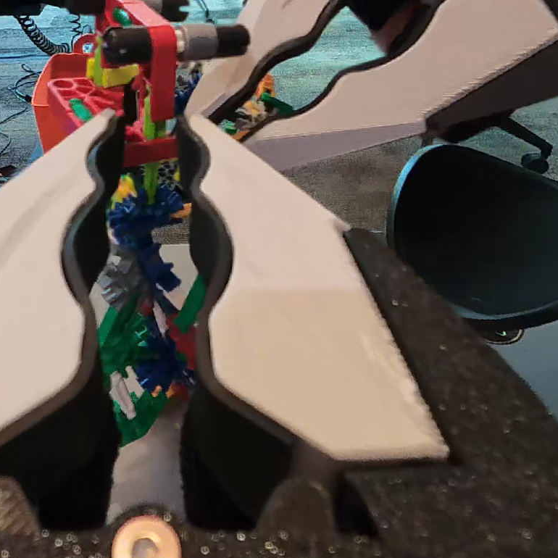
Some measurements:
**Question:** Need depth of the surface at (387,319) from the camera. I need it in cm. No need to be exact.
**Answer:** Maybe 9 cm.

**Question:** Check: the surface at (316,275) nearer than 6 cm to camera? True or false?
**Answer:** false

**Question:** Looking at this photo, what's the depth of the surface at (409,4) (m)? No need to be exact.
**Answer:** Its depth is about 0.19 m.

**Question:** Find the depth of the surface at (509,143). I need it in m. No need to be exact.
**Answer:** 2.02 m or so.

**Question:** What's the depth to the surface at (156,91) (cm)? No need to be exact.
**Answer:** Somewhere near 14 cm.

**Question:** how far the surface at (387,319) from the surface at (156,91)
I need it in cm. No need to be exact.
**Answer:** Close to 8 cm.

